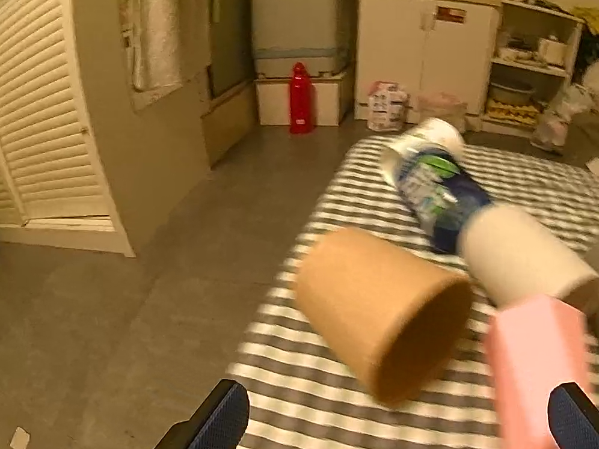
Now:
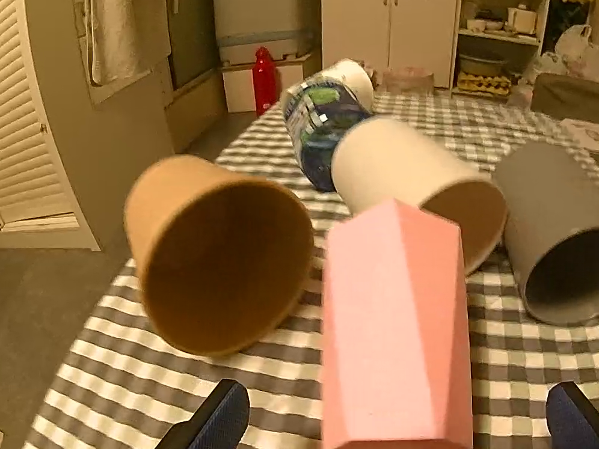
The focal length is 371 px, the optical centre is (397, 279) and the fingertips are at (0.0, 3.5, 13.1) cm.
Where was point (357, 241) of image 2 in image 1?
[525, 328]
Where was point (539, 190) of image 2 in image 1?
out of view
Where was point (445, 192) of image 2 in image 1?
[576, 289]
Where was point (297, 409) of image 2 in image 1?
[469, 443]
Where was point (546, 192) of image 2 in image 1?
out of view
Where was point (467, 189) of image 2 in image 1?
[587, 285]
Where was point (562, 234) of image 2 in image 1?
out of view
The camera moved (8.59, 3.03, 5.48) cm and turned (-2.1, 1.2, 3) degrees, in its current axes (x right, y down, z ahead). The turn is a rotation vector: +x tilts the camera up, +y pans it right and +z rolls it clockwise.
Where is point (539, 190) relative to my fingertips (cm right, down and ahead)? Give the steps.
In image 1: out of view, so can't triangulate
Depth by eye ≈ 18.3 cm
Right of the camera ≈ 7.5 cm
Down from the camera ≈ -4.7 cm
Offset = (right, down, depth) - fingertips = (7.5, -4.7, 18.3) - (0.0, 3.5, 13.1) = (7.5, -8.2, 5.2) cm
Between the fingers? no
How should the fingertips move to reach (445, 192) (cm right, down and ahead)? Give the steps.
In image 1: (576, 289)
Lens distortion: too large to triangulate
Depth by eye ≈ 16.4 cm
Right of the camera = (x - centre x) × depth / focal length = (445 - 397) × 16.4 / 371 = 2.1 cm
Down from the camera = (y - centre y) × depth / focal length = (192 - 279) × 16.4 / 371 = -3.8 cm
Offset = (right, down, depth) - fingertips = (2.1, -3.8, 16.4) - (0.0, 3.5, 13.1) = (2.1, -7.3, 3.3) cm
Between the fingers? no
